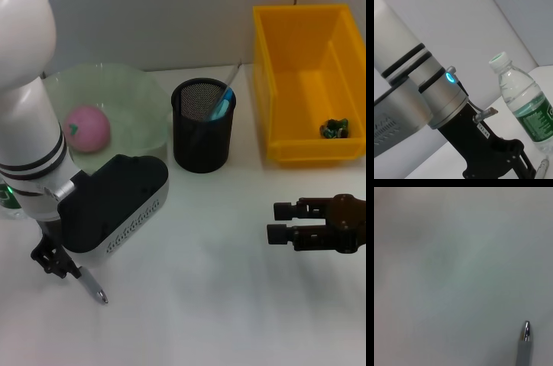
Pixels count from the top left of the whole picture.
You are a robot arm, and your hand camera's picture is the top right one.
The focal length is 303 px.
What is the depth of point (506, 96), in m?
0.476
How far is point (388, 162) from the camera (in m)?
0.829
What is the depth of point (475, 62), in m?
0.893
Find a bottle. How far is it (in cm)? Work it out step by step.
Location: (530, 106)
Edge pixels: (512, 112), (542, 92)
Size in pixels = sqrt((542 - 512)^2 + (112 - 92)^2) = 36 px
Actual size: about 5.8 cm
Distance from the camera = focal length * actual size / size in pixels = 303 * 5.8 / 36 = 48.8 cm
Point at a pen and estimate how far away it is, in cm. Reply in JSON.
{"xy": [539, 171], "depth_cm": 45.5}
